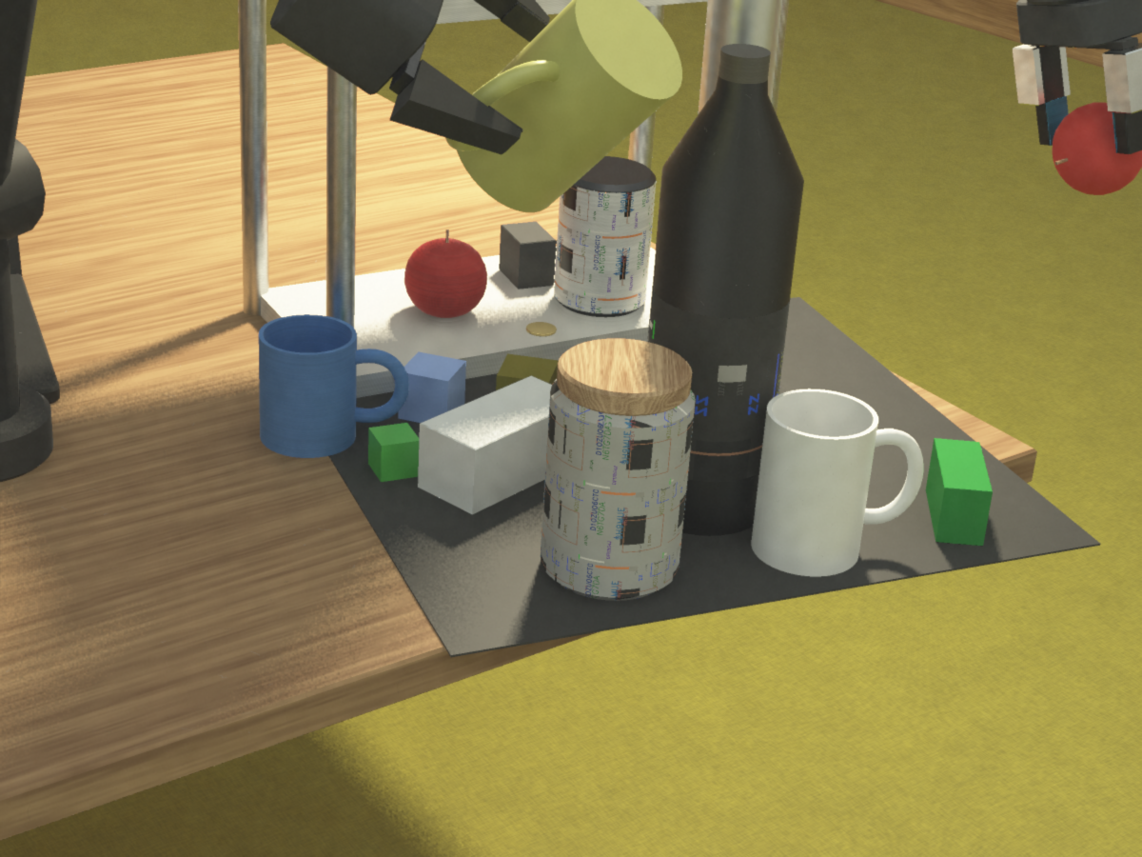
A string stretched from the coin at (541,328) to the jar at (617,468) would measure 37 centimeters.
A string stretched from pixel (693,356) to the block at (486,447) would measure 15 centimeters.
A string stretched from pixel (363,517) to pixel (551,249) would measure 38 centimeters.
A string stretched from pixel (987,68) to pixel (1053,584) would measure 245 centimeters.
